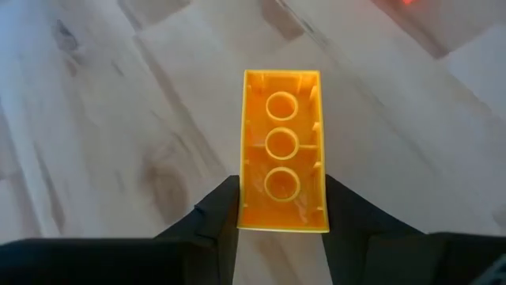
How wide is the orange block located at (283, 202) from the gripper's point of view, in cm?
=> About 3.1 cm.
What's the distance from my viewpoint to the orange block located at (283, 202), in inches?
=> About 3.7 in.
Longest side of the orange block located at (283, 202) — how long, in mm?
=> About 64 mm.
